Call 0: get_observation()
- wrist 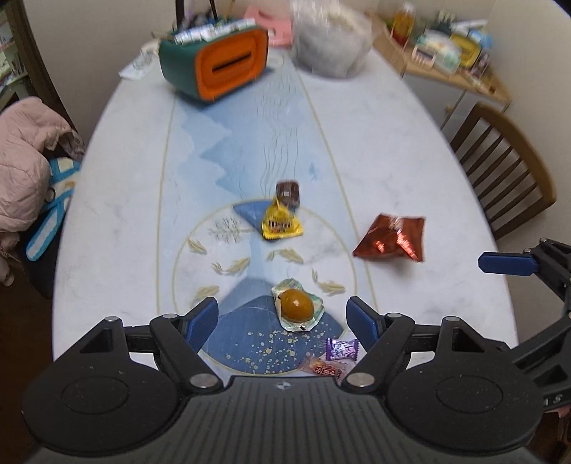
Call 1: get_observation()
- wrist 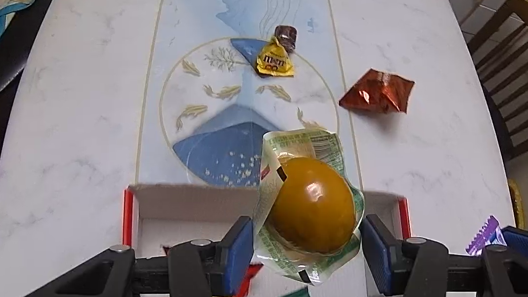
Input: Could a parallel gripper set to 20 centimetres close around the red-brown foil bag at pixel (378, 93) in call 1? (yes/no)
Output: yes
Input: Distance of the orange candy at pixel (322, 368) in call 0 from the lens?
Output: Close to 30.4 centimetres.
